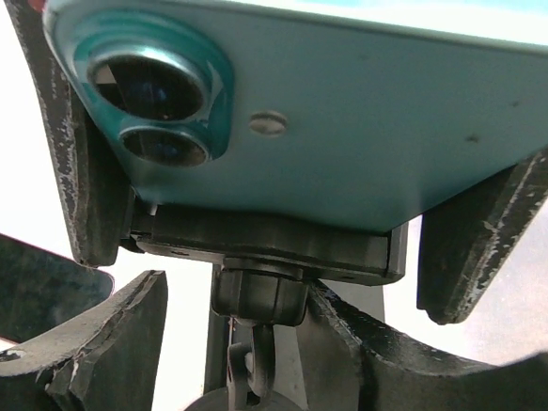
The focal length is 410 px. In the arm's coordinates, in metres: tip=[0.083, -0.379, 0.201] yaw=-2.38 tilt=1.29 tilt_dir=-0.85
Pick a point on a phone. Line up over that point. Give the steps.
Phone: pixel (355, 113)
Going straight down, the gripper lands at: (193, 347)
Error right in the picture ~ 0.005 m
Error up in the picture ~ -0.002 m
Picture right, in the arm's axes = (cos(yaw), sin(yaw)) = (cos(-2.38), sin(-2.38)) = (-0.724, -0.690)
Picture up, in the arm's axes = (-sin(yaw), cos(yaw)) = (0.690, -0.724)
Move = error right * picture right + error up * picture up = 0.005 * (-0.724, -0.690) + (-0.002) * (0.690, -0.724) = (-0.005, -0.002) m
New position = tip + move = (0.083, -0.379) + (-0.005, -0.002) = (0.078, -0.381) m
Distance to move = sqrt((-0.005)**2 + (-0.002)**2) = 0.005 m
Lined up before the move (within 0.02 m)? 0.005 < 0.02, so yes
